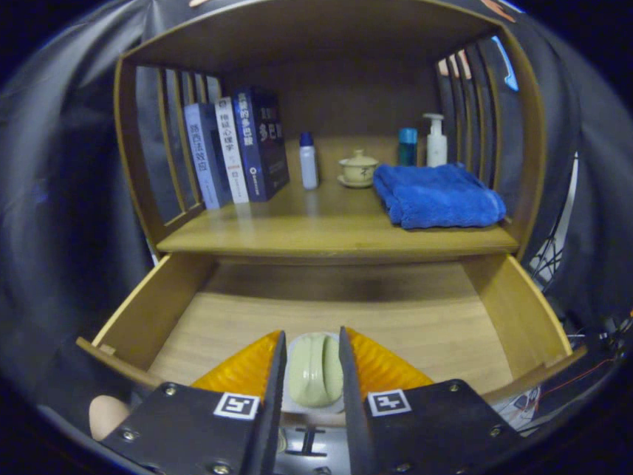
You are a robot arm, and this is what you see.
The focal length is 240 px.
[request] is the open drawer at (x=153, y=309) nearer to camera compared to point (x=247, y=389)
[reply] No
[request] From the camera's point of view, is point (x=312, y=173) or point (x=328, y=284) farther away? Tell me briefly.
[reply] Point (x=312, y=173) is the farther one.
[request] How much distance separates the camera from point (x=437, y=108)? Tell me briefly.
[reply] About 436 millimeters.
